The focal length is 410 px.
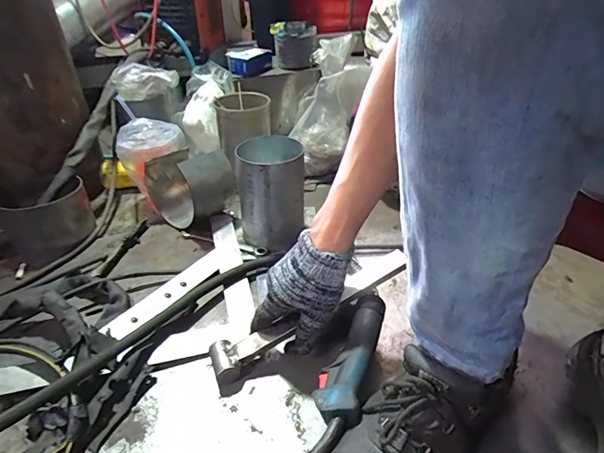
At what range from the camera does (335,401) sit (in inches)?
17.12

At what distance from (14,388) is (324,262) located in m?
0.405

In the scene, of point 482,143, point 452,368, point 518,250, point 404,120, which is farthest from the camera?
point 452,368

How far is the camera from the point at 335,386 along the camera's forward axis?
1.478ft

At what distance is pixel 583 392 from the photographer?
18.98 inches

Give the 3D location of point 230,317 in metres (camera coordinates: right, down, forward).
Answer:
(-0.106, 0.136, 0.611)

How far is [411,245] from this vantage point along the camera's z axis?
1.034ft

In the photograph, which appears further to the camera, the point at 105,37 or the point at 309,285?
the point at 105,37

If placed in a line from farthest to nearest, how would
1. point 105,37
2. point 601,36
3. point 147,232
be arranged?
1. point 105,37
2. point 147,232
3. point 601,36

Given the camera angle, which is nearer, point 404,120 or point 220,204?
point 404,120

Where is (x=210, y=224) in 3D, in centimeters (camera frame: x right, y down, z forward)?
(-16.9, -0.3, 76.3)

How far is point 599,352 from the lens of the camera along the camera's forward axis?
452mm

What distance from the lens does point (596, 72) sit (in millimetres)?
191

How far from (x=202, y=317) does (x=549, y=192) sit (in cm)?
50.1

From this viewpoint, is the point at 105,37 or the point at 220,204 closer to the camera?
the point at 220,204

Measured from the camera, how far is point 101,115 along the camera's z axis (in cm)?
88.6

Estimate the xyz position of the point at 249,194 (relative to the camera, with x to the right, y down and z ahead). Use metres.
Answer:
(-0.087, -0.052, 0.681)

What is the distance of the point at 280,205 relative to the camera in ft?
2.246

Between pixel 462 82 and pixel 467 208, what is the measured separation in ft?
0.274

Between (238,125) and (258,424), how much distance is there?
573mm

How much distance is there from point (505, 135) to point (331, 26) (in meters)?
1.237

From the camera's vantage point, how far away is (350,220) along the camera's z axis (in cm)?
47.4

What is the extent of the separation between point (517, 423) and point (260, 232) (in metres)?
0.456
